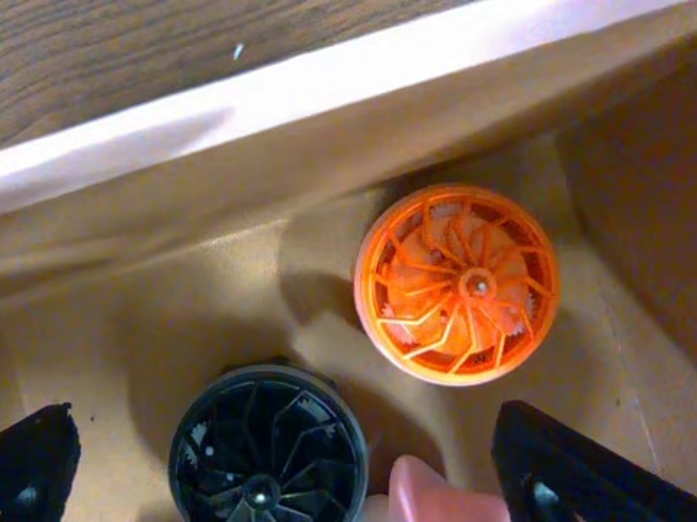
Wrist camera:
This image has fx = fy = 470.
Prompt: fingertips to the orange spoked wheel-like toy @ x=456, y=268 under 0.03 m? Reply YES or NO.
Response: NO

